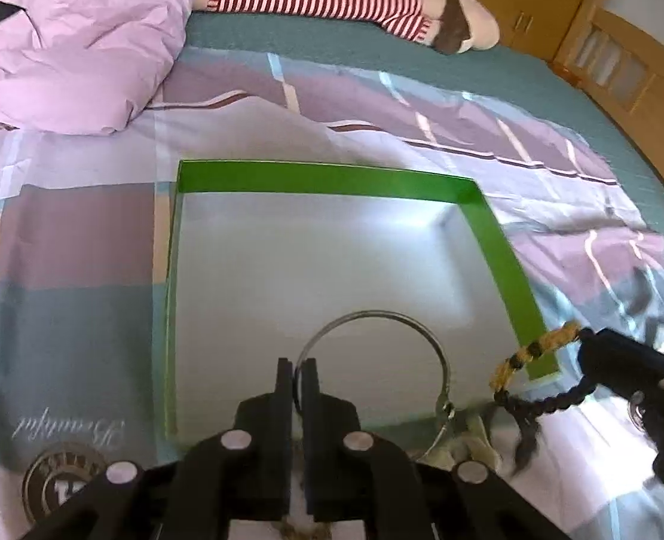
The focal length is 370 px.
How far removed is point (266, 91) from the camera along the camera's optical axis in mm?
463

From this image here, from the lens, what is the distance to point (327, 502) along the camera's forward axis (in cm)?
6.5

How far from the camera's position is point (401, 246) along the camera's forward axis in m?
0.357

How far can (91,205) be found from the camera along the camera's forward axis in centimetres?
29.5

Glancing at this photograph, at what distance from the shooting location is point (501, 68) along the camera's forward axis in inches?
35.11

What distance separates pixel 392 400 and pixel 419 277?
12.4 cm

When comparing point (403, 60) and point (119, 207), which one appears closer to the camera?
point (119, 207)

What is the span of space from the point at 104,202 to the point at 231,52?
1.210 ft

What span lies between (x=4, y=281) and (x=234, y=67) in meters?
0.437

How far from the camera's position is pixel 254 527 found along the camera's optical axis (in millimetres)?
192

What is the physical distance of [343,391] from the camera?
261 millimetres

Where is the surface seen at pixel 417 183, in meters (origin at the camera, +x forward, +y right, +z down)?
(0.329, 0.080, -0.079)

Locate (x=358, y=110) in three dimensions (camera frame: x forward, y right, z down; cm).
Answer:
(49.2, 4.2, -22.6)

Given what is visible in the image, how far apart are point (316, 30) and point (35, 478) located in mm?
860

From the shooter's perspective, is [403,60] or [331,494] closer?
[331,494]

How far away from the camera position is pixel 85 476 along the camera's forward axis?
0.174 metres

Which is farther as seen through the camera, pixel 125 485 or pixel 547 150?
pixel 547 150

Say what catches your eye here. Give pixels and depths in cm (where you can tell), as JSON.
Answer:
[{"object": "pink pillow", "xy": [73, 15], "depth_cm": 28.8}, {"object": "shallow green box", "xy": [329, 176], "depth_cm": 30.1}, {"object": "thin silver bangle", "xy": [420, 328]}, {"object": "bracelet", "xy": [541, 406]}]
